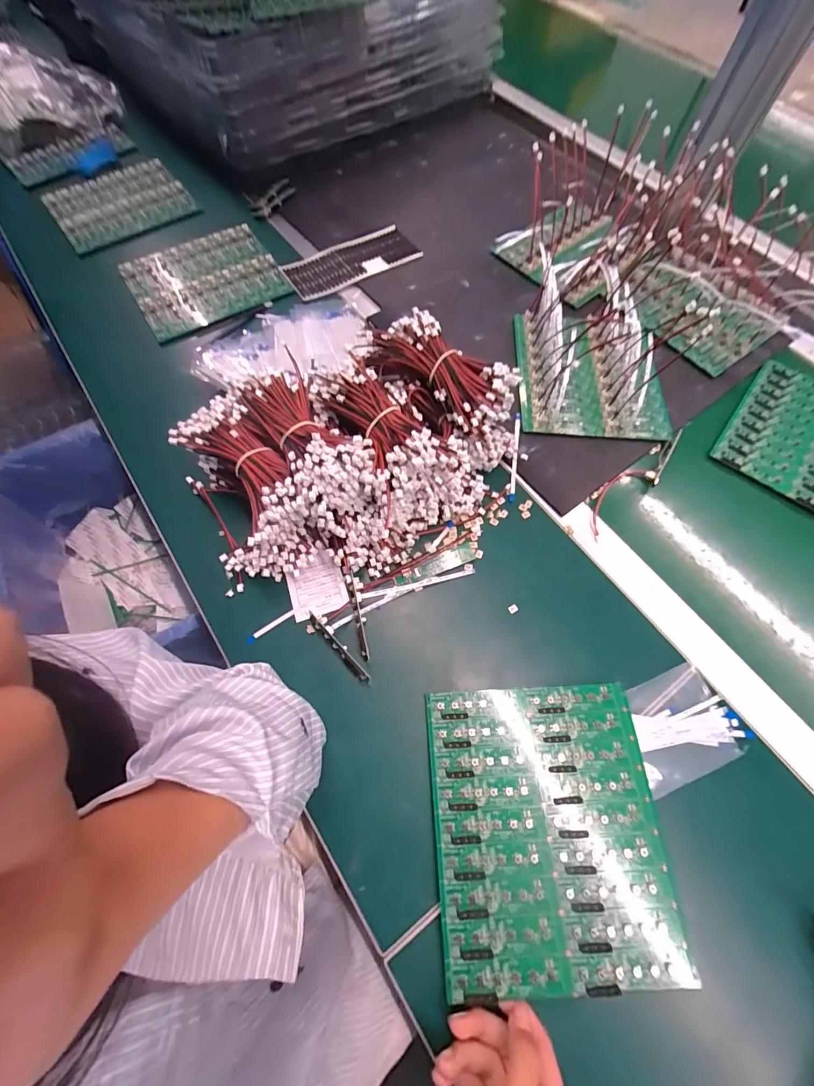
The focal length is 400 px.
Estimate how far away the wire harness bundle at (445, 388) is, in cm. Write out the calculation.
Edges: (374, 332), (511, 455)
Physical size ≈ 19.8 cm
Apparent size = √((511 - 374)² + (455 - 332)²) = 184 px
Distance from the camera = focal length × physical size / apparent size = 400 × 19.8 / 184 = 43.0 cm
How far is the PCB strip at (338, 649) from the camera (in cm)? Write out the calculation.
Edges: (309, 615), (369, 682)
Physical size ≈ 8.3 cm
Apparent size = √((369 - 309)² + (682 - 615)²) = 90 px
Distance from the camera = focal length × physical size / apparent size = 400 × 8.3 / 90 = 36.9 cm
